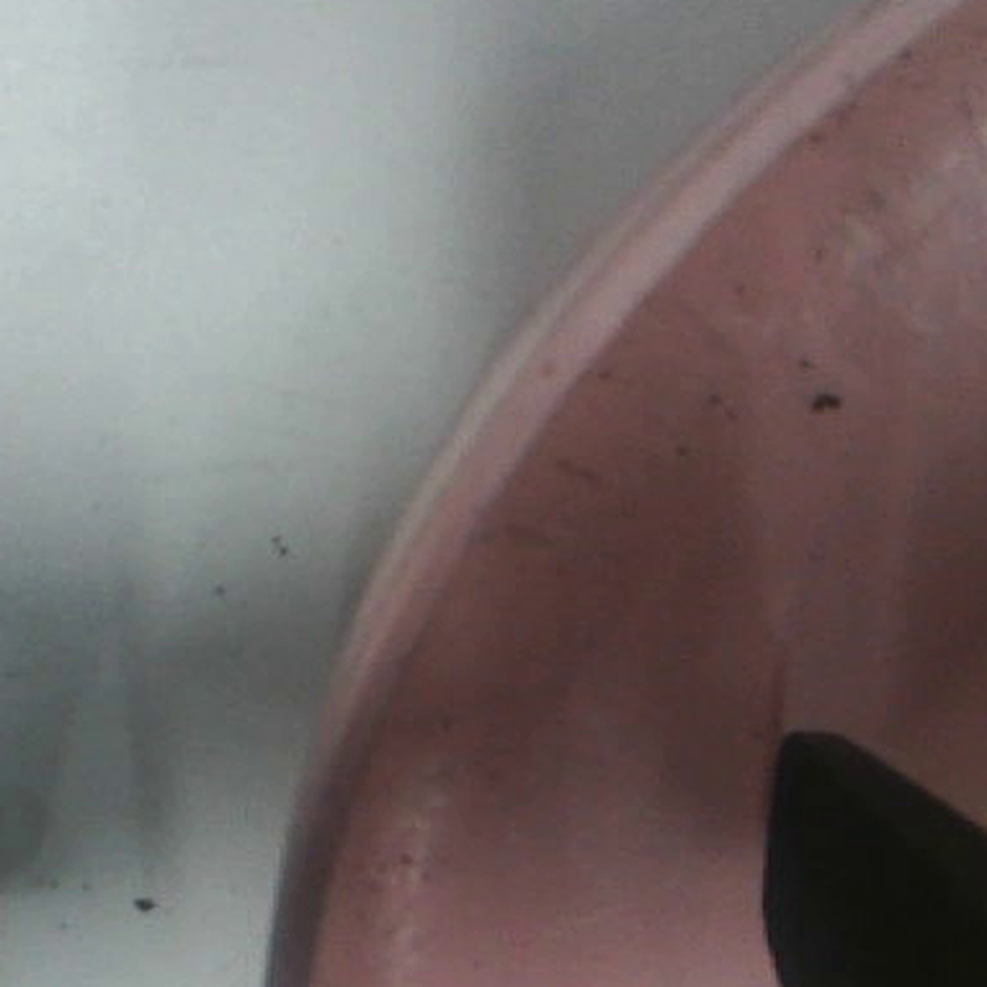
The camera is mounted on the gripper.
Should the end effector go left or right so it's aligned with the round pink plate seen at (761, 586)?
The answer is right.
